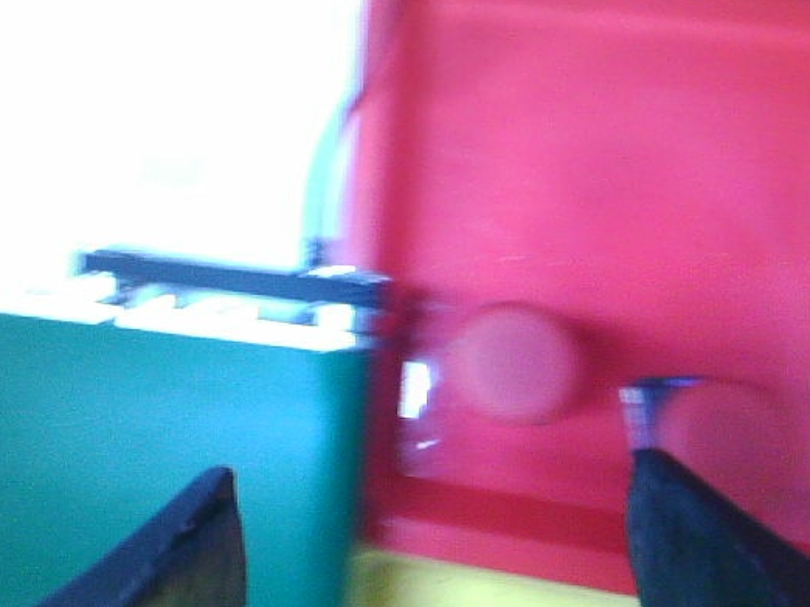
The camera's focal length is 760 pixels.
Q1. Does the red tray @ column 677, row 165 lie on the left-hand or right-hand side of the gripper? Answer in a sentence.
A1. To center on the red tray, the arm must translate right.

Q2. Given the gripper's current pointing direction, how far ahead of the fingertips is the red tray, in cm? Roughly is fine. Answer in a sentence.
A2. For the fingertips to be even with the red tray, the arm must advance 20cm.

